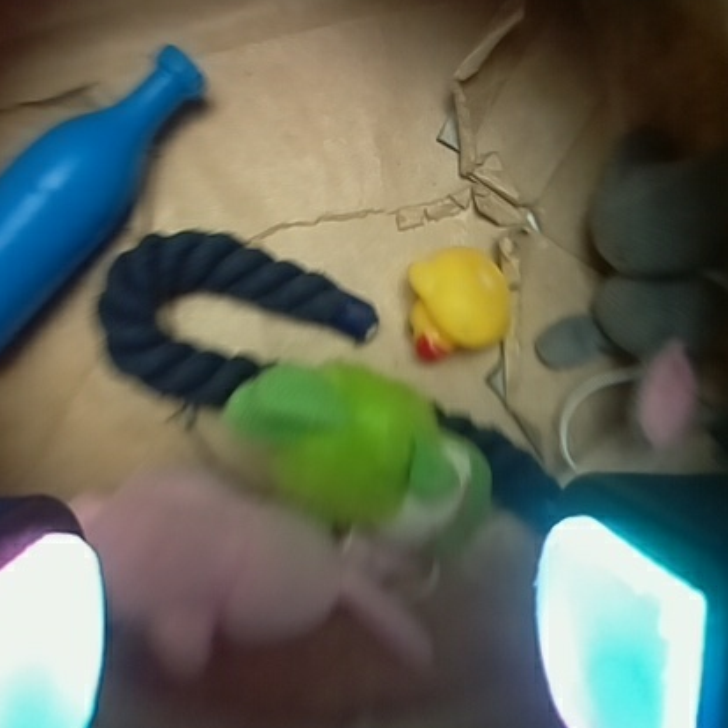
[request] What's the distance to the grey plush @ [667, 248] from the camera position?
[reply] about 15.3 centimeters
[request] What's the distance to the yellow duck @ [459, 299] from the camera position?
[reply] about 17.1 centimeters
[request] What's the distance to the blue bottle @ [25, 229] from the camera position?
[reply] about 16.7 centimeters
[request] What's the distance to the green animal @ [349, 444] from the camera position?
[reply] about 14.3 centimeters
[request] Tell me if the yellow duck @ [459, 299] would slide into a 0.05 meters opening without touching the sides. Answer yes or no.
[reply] yes
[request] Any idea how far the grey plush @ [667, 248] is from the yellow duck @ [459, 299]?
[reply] about 5.7 centimeters
